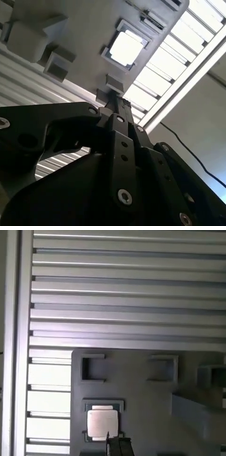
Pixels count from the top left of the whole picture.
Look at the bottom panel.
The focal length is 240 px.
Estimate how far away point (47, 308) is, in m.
0.347
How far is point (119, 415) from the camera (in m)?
0.341
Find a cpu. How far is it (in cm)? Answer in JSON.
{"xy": [103, 423], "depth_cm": 32.7}
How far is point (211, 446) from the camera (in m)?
0.343
